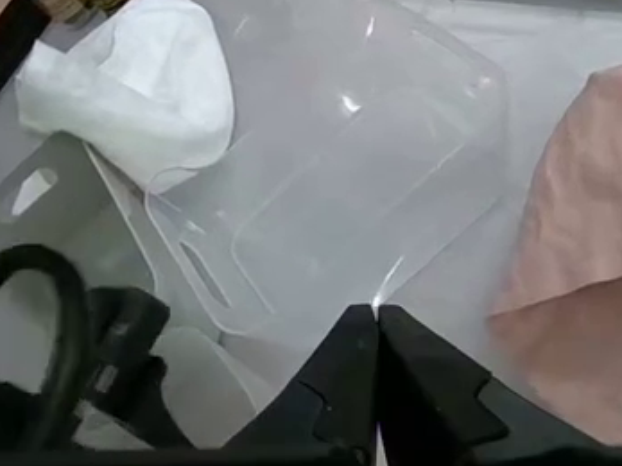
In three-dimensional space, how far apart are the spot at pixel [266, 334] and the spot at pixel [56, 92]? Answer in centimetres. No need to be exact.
Roughly 22 centimetres in a straight line.
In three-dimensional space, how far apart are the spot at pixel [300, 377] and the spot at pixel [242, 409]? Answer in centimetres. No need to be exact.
Roughly 30 centimetres in a straight line.
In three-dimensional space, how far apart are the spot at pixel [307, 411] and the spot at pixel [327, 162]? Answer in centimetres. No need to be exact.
Roughly 36 centimetres in a straight line.
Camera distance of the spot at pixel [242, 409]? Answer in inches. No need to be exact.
Approximately 14 inches.
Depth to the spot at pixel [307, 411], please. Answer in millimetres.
66 millimetres, roughly.
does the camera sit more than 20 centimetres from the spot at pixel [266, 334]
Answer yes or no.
yes
